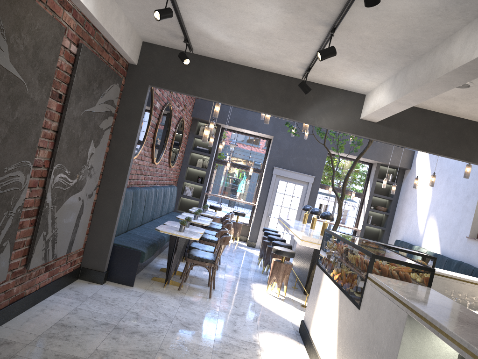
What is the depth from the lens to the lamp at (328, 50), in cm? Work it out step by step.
Edge pixels: (331, 33), (331, 57)
Physical span parallel to the image plane ~ 19.2 cm
Apparent span = 57 - 33 = 24 px
Focal length ~ 410 px
Distance from the camera = focal length * physical span / apparent span = 410 * 19.2 / 24 = 328.0 cm
